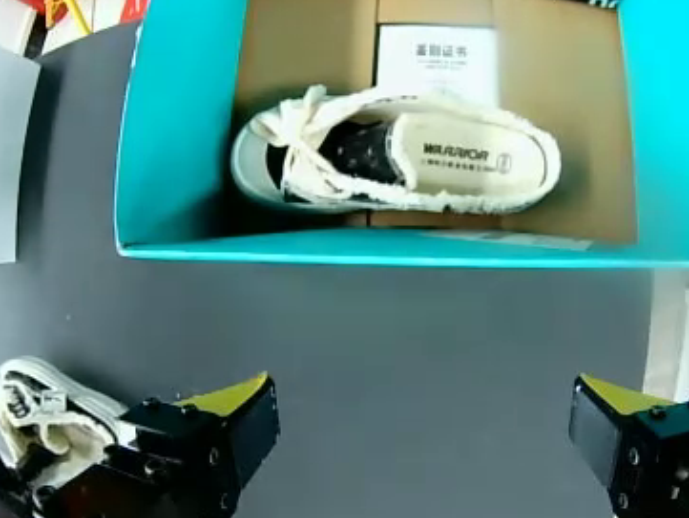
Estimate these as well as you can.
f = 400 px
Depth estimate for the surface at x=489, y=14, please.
about 31 centimeters
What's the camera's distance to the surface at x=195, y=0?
about 27 centimeters
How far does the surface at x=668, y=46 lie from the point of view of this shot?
about 21 centimeters
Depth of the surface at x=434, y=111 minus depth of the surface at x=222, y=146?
about -8 centimeters
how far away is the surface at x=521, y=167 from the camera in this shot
about 28 centimeters
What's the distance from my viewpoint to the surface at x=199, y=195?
about 32 centimeters
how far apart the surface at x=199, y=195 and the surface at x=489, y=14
about 31 centimeters
